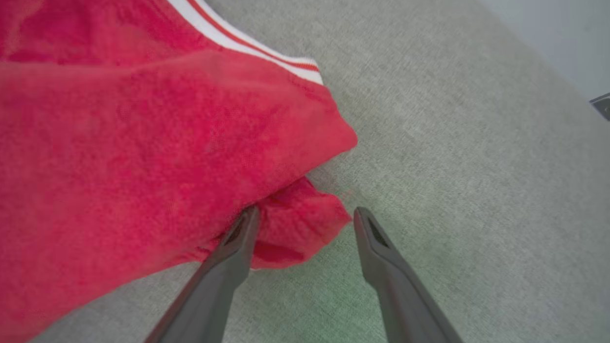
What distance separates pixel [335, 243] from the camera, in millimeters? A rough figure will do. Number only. 125
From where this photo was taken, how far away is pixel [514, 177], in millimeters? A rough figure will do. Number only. 157
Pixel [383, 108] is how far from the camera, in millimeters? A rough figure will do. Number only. 147
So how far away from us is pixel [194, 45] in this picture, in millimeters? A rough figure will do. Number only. 115
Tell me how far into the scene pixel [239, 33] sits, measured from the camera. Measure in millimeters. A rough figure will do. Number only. 127
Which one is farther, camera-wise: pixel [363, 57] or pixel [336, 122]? pixel [363, 57]
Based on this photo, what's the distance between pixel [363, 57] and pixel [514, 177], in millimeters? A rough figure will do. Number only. 127
